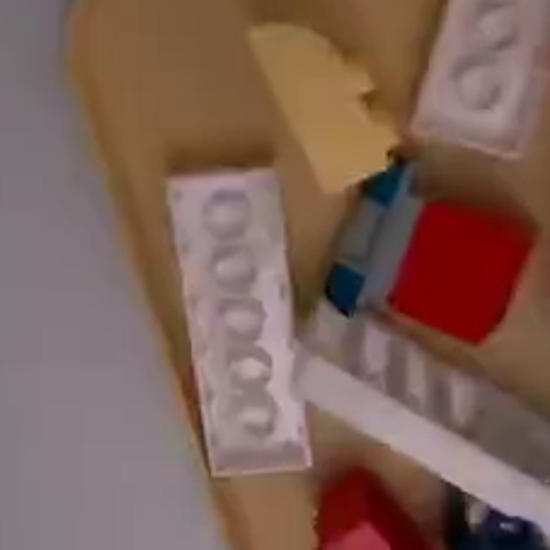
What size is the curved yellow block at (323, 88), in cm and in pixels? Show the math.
Physical size ~ 4.6 cm
Endpoints: (291, 24), (367, 176)
Apparent size = sqrt((367 - 291)**2 + (176 - 24)**2) = 170 px
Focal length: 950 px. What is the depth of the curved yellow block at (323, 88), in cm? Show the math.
Distance = focal length * physical size / apparent size = 950 * 4.6 / 170 = 25.7 cm
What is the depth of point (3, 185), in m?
0.295
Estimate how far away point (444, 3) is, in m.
0.274
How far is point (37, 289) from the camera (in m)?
0.303
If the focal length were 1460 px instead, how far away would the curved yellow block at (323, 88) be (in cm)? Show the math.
Distance = focal length * physical size / apparent size = 1460 * 4.6 / 170 = 39.5 cm
